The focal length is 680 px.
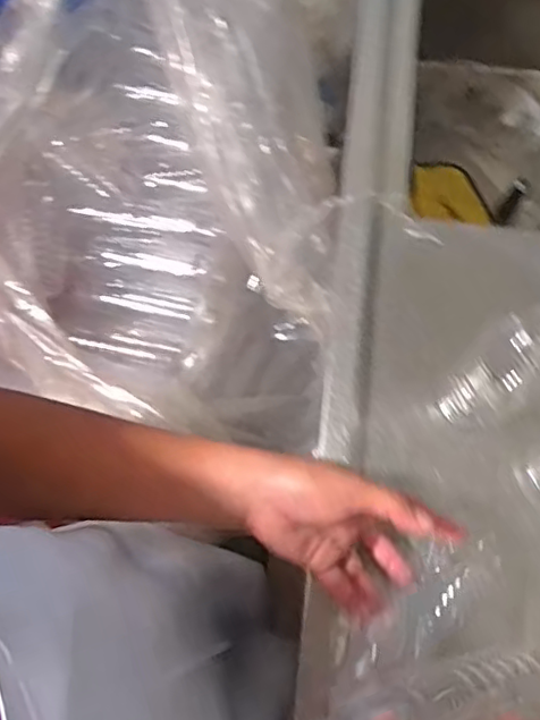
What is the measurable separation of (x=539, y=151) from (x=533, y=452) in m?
0.70

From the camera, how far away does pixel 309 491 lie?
43.1 cm

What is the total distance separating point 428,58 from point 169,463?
36.25 inches

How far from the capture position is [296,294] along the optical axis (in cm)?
68.9

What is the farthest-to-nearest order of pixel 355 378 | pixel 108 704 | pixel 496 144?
pixel 496 144
pixel 355 378
pixel 108 704

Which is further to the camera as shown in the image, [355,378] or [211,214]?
[211,214]

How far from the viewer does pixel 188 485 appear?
1.429 ft

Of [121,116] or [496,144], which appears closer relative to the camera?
[121,116]

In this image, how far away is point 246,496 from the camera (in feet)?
1.43

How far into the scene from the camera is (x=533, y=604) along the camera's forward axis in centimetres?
55.8

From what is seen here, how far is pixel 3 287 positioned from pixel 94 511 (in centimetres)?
31.6

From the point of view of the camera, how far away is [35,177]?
79.6 centimetres

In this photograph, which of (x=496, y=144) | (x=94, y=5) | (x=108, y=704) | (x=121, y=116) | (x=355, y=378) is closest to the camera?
(x=108, y=704)

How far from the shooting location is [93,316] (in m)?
0.83

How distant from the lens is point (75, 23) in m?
0.81

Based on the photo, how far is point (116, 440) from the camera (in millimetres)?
427

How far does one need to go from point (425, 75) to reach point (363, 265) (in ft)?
2.11

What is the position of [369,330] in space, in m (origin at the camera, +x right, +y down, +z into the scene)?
(0.088, -0.027, 0.594)

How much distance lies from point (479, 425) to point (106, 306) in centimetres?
47.0

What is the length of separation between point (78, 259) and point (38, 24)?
0.838 feet

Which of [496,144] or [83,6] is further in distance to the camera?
[496,144]

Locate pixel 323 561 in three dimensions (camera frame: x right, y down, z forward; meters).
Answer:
(0.037, 0.137, 0.468)

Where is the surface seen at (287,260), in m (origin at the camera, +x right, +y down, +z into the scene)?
(0.018, -0.101, 0.679)
